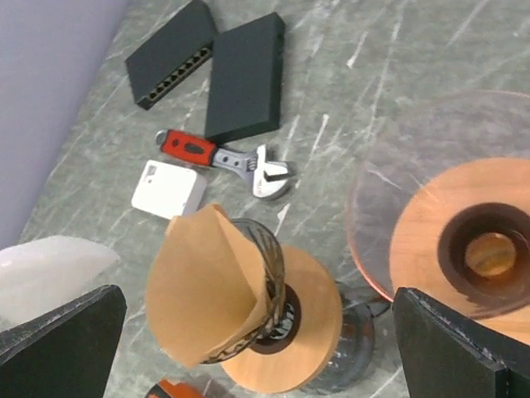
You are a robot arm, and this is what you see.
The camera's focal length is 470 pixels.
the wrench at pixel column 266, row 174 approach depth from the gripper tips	328 millimetres
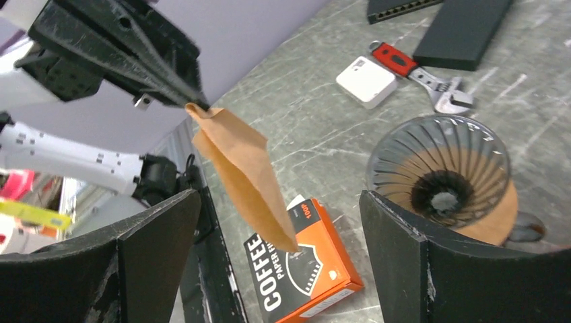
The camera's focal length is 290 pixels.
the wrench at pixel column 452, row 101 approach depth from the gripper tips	268 millimetres
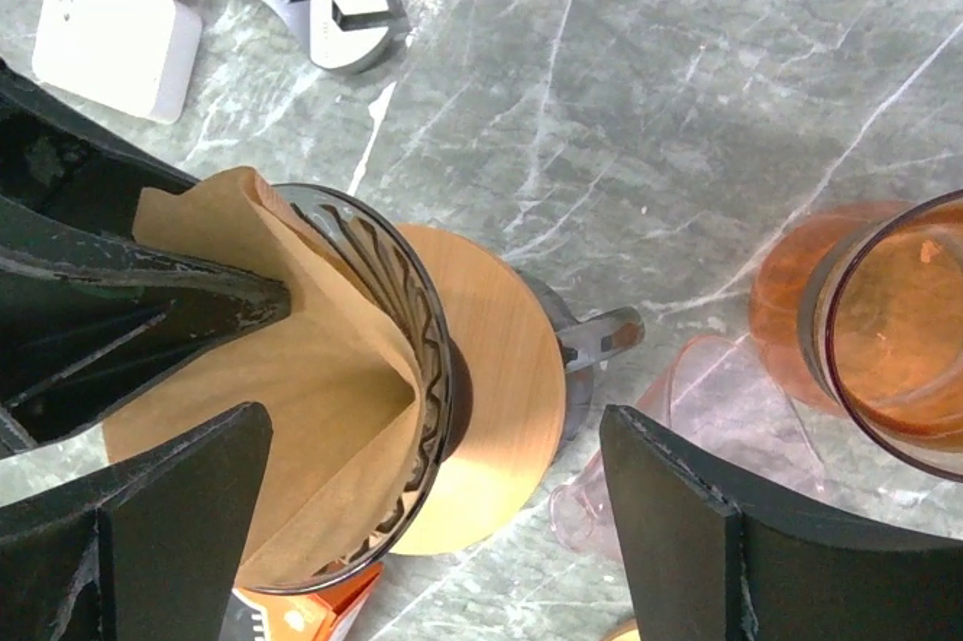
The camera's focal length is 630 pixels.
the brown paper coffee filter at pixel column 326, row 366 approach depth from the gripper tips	37 millimetres
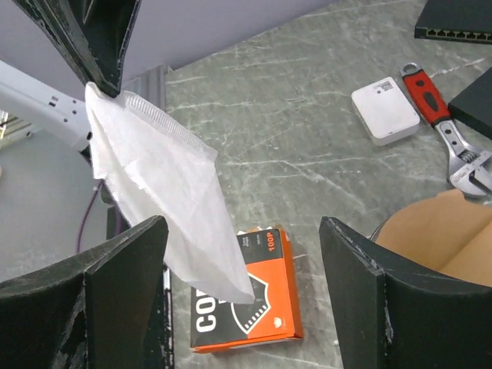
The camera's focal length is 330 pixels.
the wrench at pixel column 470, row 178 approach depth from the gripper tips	200 millimetres
